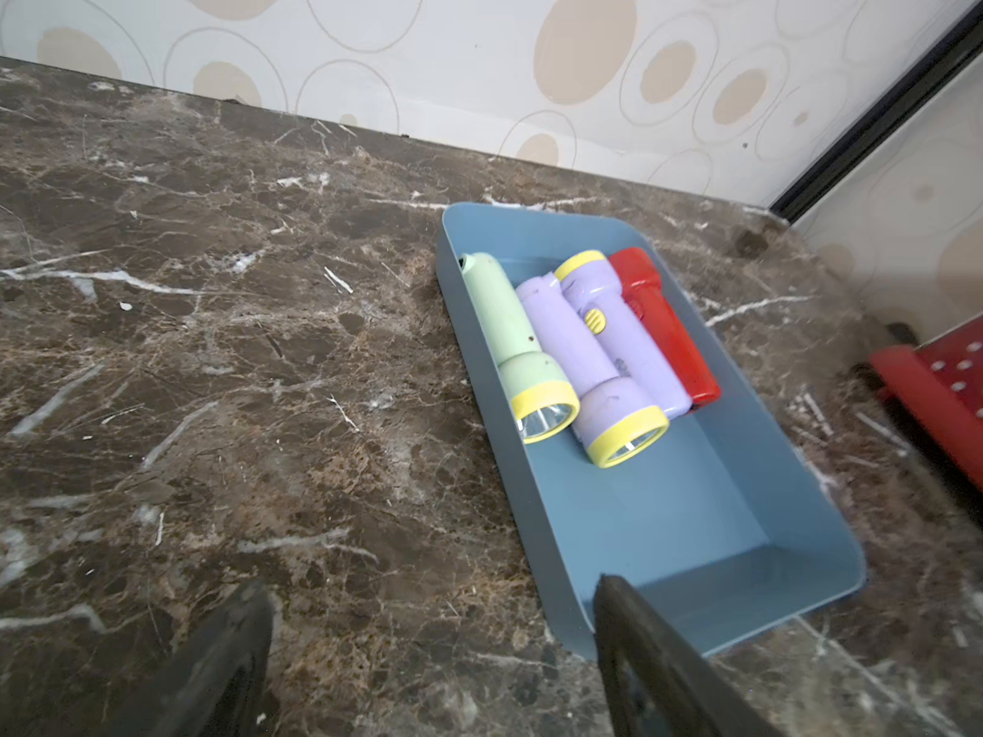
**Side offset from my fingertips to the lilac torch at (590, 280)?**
11.1 centimetres to the right, roughly.

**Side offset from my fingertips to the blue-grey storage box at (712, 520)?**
17.5 centimetres to the right, roughly.

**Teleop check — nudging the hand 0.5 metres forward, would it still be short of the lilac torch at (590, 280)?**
No.

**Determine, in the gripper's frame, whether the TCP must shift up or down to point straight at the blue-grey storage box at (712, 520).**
The gripper should go down.

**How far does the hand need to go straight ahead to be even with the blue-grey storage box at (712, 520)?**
Something like 12.6 centimetres.

